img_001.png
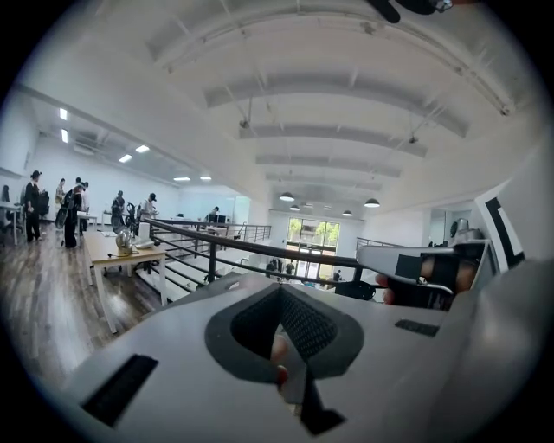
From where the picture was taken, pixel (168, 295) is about 4.2 feet away.
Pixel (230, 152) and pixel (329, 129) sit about 9.0 feet from each other.
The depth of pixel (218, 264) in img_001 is 11.2 feet.
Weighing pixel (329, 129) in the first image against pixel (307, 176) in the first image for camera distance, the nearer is pixel (329, 129) in the first image.
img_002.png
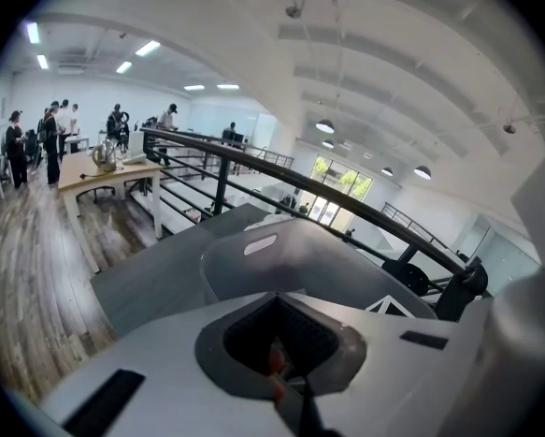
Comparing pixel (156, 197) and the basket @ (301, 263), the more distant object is pixel (156, 197).
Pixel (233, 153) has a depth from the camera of 2.9 feet.
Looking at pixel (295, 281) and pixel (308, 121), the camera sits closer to pixel (295, 281).
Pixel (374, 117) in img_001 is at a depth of 6.7 feet.
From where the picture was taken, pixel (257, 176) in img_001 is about 17.0 feet away.
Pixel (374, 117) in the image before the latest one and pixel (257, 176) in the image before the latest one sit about 14.3 feet from each other.
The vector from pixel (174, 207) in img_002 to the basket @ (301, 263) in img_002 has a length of 5.1 feet.
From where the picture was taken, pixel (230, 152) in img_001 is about 10.8 feet away.
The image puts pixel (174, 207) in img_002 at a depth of 4.5 feet.
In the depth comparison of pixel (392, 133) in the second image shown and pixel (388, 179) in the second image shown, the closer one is pixel (392, 133) in the second image shown.
